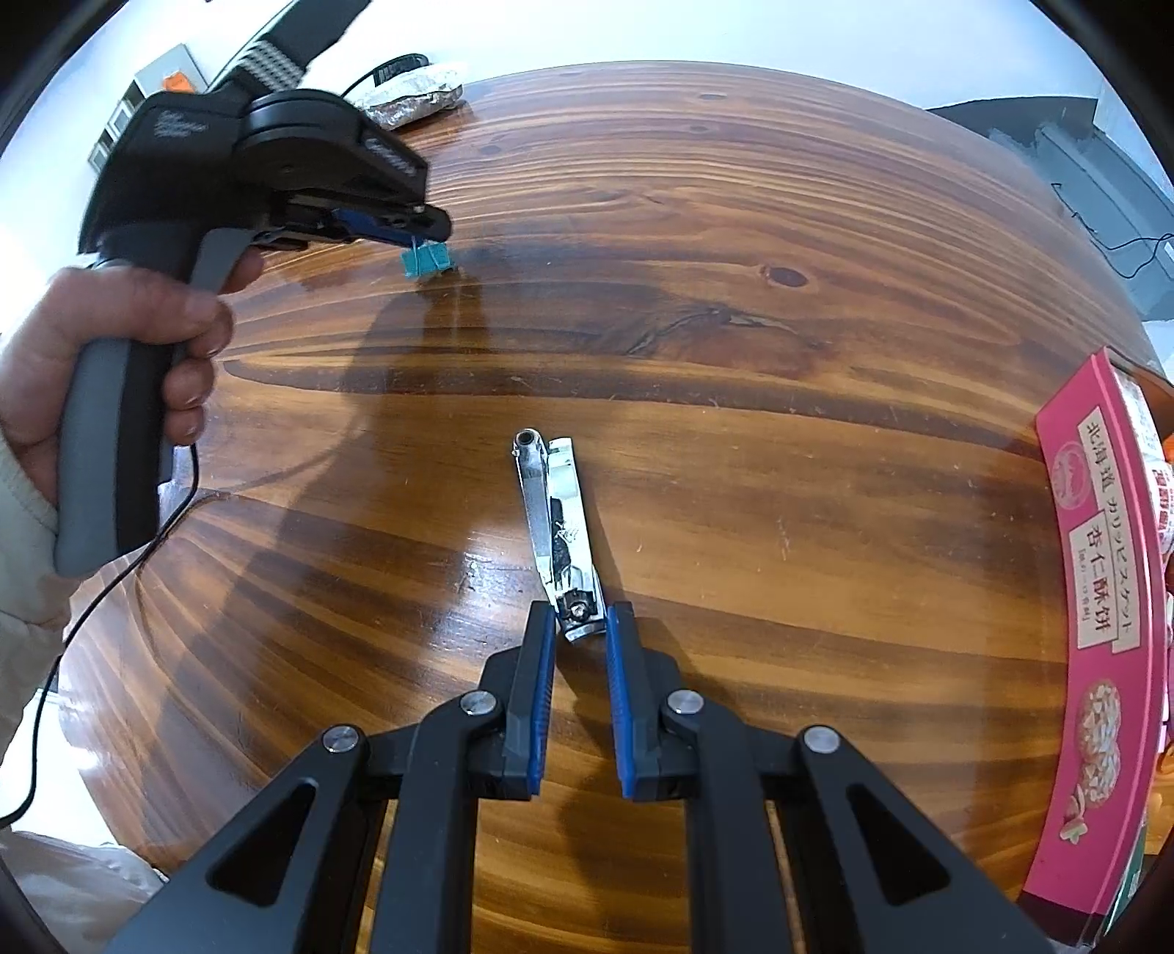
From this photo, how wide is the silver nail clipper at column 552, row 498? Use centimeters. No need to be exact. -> 2
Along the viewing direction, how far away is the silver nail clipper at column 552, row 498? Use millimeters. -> 145
